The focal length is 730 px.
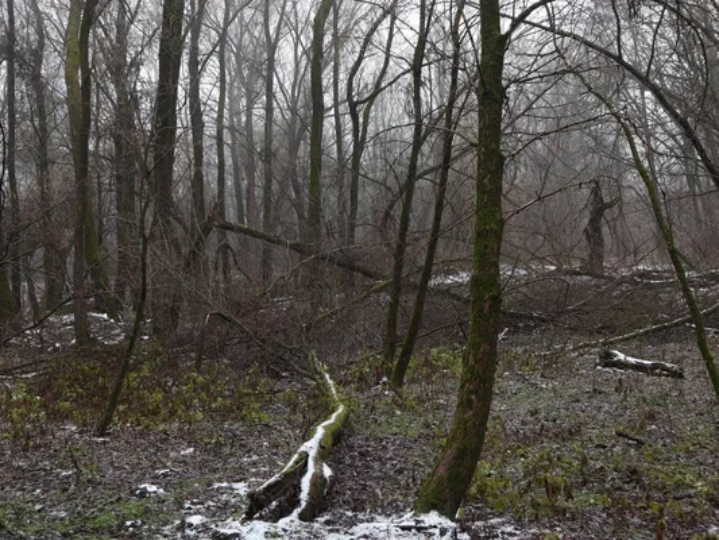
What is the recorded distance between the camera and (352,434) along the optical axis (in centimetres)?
723

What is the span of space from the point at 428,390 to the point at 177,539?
16.4 feet

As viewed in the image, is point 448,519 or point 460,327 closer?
point 448,519

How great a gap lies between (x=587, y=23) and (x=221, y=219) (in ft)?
28.2

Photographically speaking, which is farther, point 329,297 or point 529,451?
point 329,297

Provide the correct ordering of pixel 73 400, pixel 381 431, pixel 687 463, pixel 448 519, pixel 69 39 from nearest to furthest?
pixel 448 519
pixel 687 463
pixel 381 431
pixel 73 400
pixel 69 39

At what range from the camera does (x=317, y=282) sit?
12.2 meters

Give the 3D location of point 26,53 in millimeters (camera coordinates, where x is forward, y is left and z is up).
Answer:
(19693, 9015, 5857)

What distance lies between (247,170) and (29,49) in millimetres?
11671

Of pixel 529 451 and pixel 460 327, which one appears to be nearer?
pixel 529 451

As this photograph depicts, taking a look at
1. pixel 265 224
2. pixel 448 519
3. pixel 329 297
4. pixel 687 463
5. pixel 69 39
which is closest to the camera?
pixel 448 519

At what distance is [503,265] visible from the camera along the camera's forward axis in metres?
14.8

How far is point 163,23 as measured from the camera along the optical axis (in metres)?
13.5

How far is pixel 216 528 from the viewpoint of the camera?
15.2 feet

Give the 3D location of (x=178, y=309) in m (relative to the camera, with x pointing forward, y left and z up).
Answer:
(11.64, 2.89, -0.64)

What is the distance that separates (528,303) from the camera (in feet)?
43.5

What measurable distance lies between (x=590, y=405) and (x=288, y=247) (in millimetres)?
6767

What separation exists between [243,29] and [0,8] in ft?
38.3

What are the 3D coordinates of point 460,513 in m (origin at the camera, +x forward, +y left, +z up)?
(4.62, -0.64, -1.54)

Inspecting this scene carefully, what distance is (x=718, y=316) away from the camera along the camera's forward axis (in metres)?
12.6

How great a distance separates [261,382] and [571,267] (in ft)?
19.9

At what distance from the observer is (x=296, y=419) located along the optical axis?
7969mm

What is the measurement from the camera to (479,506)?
5.08 metres
